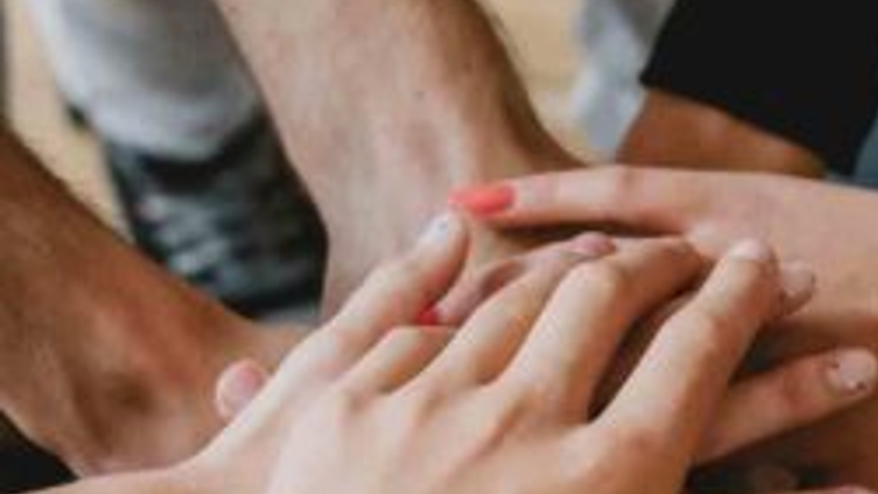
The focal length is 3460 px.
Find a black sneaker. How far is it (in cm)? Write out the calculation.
Position in the image: (229, 222)
Endpoints: (78, 120), (320, 282)
Apparent size = sqrt((320 - 78)^2 + (282 - 120)^2) = 291 px
True size ≈ 14.0 cm
Depth = focal length * true size / apparent size = 3460 * 14.0 / 291 = 166.5 cm
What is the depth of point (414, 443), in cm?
108.5
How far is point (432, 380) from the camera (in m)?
1.108
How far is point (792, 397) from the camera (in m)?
1.154
